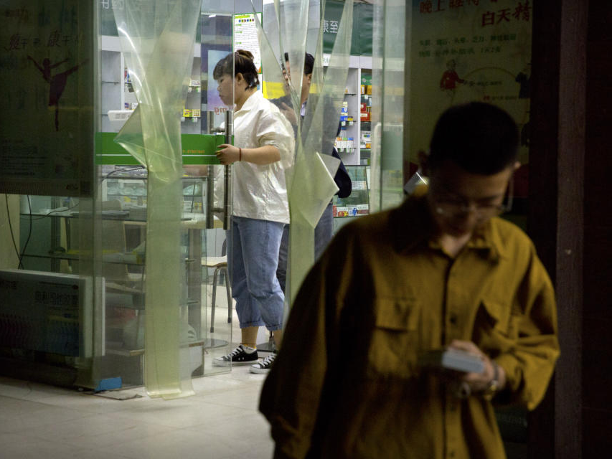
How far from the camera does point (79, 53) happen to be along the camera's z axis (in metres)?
4.71

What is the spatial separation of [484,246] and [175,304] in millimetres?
3210

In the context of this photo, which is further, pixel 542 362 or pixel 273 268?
pixel 273 268

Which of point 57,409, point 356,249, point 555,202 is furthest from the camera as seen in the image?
point 57,409

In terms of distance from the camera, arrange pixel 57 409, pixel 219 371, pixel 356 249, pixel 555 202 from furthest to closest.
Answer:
pixel 219 371
pixel 57 409
pixel 555 202
pixel 356 249

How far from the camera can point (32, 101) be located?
4985mm

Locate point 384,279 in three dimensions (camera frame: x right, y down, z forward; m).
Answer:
(0.13, 0.08, 1.53)

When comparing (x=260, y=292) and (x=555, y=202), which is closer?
(x=555, y=202)

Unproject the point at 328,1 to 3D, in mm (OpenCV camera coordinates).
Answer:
(127, -1265, 4994)

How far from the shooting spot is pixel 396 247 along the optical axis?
1.54 meters

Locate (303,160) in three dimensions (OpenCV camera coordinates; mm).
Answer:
(-12, -376, 4875)

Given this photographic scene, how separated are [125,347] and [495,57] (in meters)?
2.57

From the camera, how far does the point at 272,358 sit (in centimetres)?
547

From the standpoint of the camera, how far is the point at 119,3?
4542mm

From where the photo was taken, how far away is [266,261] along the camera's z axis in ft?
17.1

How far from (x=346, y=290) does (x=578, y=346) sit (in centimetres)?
190

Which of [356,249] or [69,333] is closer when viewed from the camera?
[356,249]

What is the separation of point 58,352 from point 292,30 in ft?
7.22

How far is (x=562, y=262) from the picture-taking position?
307 cm

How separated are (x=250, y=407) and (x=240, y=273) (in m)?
1.08

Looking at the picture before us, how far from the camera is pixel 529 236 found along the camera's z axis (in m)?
3.12

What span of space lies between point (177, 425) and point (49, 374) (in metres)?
1.15

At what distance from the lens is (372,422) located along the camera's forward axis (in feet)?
5.01
